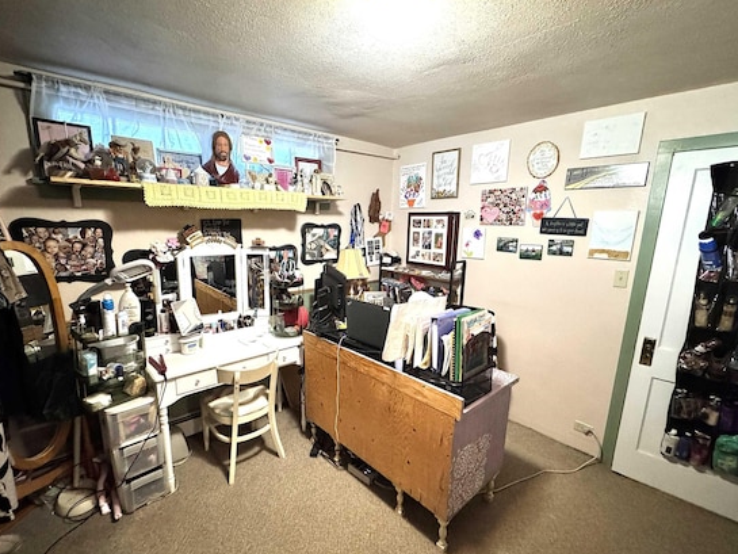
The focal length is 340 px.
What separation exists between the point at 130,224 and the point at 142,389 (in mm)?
981

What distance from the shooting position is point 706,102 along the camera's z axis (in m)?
1.85

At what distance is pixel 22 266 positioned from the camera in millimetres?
1580

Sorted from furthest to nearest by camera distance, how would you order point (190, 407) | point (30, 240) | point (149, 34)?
1. point (190, 407)
2. point (30, 240)
3. point (149, 34)

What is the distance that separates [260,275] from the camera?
8.11 feet

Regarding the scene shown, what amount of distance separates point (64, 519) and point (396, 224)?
3.07 m

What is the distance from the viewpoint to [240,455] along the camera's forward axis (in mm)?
2093

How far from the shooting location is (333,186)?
2.67 metres

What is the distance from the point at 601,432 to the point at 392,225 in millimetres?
2292

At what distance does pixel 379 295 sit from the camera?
236 centimetres

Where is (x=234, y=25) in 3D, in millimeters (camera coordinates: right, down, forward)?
(-497, -915, 1248)

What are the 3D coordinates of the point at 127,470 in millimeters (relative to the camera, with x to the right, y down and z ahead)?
(-1224, 982, 1580)

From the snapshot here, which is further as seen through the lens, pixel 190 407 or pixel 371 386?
pixel 190 407

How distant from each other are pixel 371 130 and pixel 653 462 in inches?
112

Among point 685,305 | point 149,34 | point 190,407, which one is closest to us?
point 149,34

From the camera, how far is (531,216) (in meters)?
2.47

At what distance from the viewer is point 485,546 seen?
5.25 feet

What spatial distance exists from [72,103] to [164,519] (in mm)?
2184

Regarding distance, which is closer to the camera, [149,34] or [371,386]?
[149,34]

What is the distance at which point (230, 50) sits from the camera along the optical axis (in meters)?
1.43

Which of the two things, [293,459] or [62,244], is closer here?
[62,244]

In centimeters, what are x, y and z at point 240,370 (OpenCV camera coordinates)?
(-73, 53, 182)

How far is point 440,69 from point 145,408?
219 centimetres
